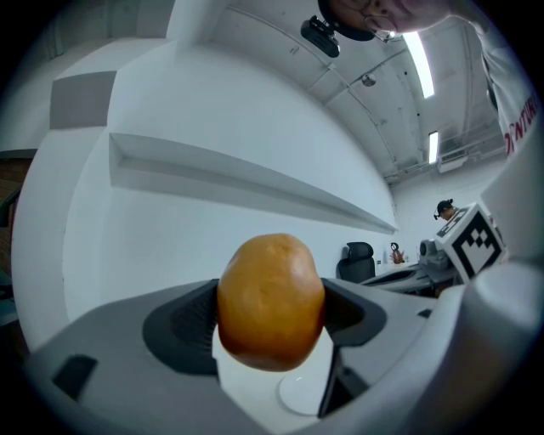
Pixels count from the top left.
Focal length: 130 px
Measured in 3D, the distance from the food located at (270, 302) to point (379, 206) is 235.3 cm.
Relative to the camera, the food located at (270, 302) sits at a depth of 7.1 cm.
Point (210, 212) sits 52.2 cm from the camera.
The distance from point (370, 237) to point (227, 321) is 203.6 cm.
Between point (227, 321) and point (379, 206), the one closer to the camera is point (227, 321).
